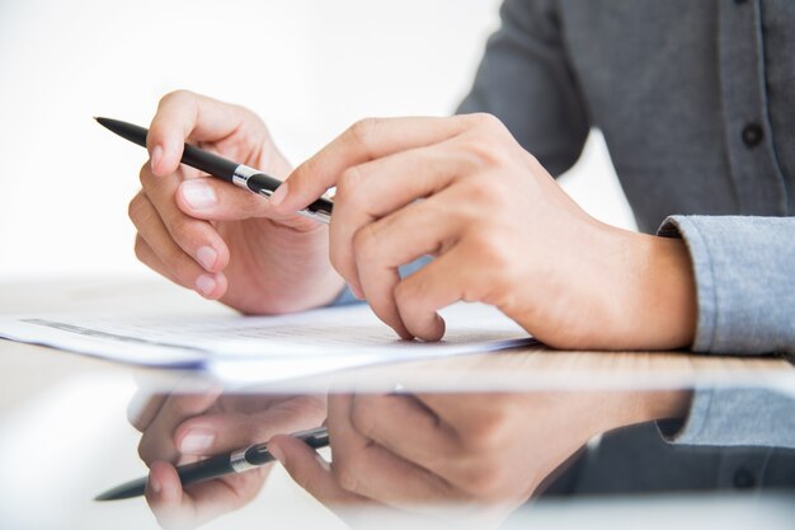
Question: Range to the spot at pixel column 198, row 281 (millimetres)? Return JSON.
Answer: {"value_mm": 541}

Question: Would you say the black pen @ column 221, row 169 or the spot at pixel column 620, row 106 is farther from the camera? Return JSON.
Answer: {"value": "spot at pixel column 620, row 106"}

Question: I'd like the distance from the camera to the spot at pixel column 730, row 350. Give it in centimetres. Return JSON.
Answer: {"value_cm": 44.8}

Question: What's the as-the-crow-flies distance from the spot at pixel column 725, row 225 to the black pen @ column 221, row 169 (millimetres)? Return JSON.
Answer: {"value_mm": 214}

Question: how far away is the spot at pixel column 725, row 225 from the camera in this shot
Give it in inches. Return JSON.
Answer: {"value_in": 18.1}

